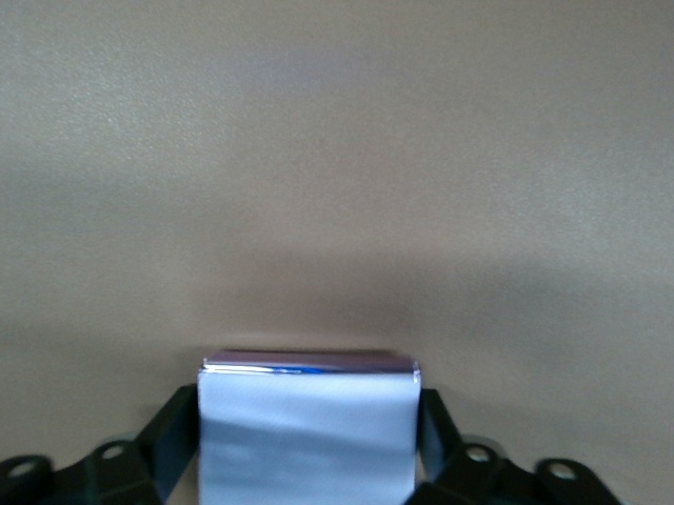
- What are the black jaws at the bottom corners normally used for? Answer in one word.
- Gripping
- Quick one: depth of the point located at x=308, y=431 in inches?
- 5.3 in
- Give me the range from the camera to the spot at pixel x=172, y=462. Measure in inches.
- 4.9 in
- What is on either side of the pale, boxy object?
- Black gripper fingers
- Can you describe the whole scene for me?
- A plain, slightly shiny beige-grey surface fills most of the view, with soft reflections and shadows across it. At the bottom, a pale bluish-silver boxy object with a glossy edge sits between two black gripper fingers. The picture is a little blurry, and nothing else stands out.
